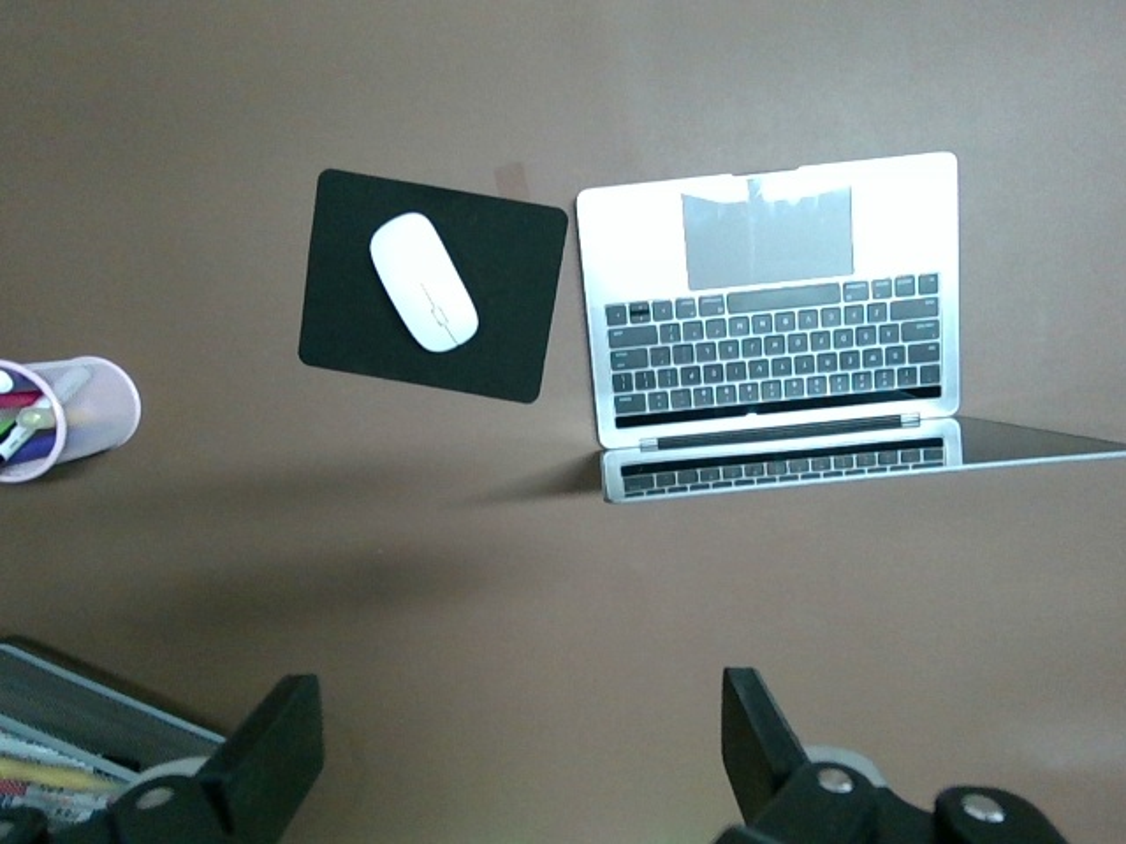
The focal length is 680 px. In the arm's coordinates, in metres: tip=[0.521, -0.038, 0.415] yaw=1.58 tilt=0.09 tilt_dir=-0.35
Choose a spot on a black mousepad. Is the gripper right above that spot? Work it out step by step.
Black mousepad: at (502, 241)
Spot straight below the gripper: (573, 416)
Error right in the picture ≈ -0.056 m
Error up in the picture ≈ 0.144 m
Picture right, in the arm's axes = (cos(yaw), sin(yaw)) = (cos(1.58), sin(1.58)) = (-0.009, 1.000)
Picture up, in the arm's axes = (-sin(yaw), cos(yaw)) = (-1.000, -0.009)
Move = error right * picture right + error up * picture up = -0.056 * (-0.009, 1.000) + 0.144 * (-1.000, -0.009) = (-0.143, -0.057) m
New position = tip + move = (0.521, -0.038) + (-0.143, -0.057) = (0.378, -0.095) m
Length of the move = sqrt((-0.143)^2 + (-0.057)^2) = 0.154 m
Lined up (within 0.02 m)? 0.154 >= 0.02, so no
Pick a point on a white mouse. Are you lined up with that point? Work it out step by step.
White mouse: at (412, 262)
Spot straight below the gripper: (573, 416)
Error right in the picture ≈ -0.124 m
Error up in the picture ≈ 0.127 m
Picture right, in the arm's axes = (cos(yaw), sin(yaw)) = (cos(1.58), sin(1.58)) = (-0.009, 1.000)
Picture up, in the arm's axes = (-sin(yaw), cos(yaw)) = (-1.000, -0.009)
Move = error right * picture right + error up * picture up = -0.124 * (-0.009, 1.000) + 0.127 * (-1.000, -0.009) = (-0.126, -0.125) m
New position = tip + move = (0.521, -0.038) + (-0.126, -0.125) = (0.395, -0.163) m
Length of the move = sqrt((-0.126)^2 + (-0.125)^2) = 0.177 m
Lined up (within 0.02 m)? 0.177 >= 0.02, so no
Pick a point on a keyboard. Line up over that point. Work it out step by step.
Keyboard: at (706, 356)
Spot straight below the gripper: (573, 416)
Error right in the picture ≈ 0.109 m
Error up in the picture ≈ 0.049 m
Picture right, in the arm's axes = (cos(yaw), sin(yaw)) = (cos(1.58), sin(1.58)) = (-0.009, 1.000)
Picture up, in the arm's axes = (-sin(yaw), cos(yaw)) = (-1.000, -0.009)
Move = error right * picture right + error up * picture up = 0.109 * (-0.009, 1.000) + 0.049 * (-1.000, -0.009) = (-0.050, 0.109) m
New position = tip + move = (0.521, -0.038) + (-0.050, 0.109) = (0.471, 0.071) m
Length of the move = sqrt((-0.050)^2 + 0.109^2) = 0.120 m
Already lined up (within 0.02 m)? 0.120 >= 0.02, so no
